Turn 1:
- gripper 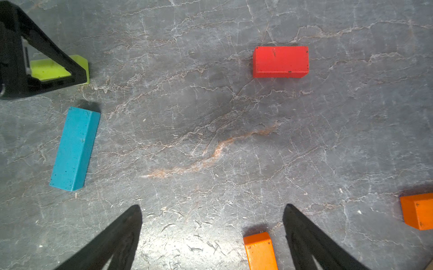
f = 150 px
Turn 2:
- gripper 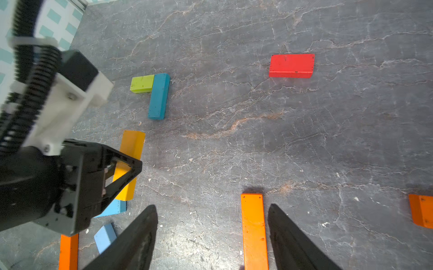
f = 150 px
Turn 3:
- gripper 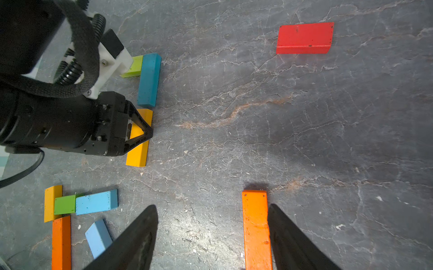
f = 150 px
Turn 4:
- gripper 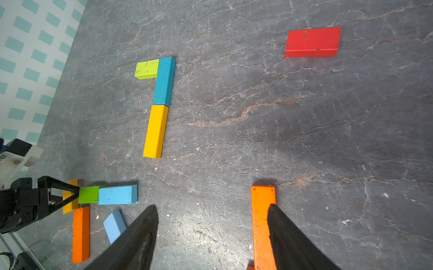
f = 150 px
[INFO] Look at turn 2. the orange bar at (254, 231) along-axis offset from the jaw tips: 6 cm
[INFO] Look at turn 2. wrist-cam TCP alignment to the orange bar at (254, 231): right 5 cm, down 11 cm
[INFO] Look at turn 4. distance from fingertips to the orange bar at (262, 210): 12 cm
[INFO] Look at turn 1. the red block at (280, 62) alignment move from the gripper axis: right 8 cm, up 8 cm
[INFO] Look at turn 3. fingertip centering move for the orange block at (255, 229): right 5 cm, down 9 cm
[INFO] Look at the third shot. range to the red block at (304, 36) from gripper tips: 22 cm
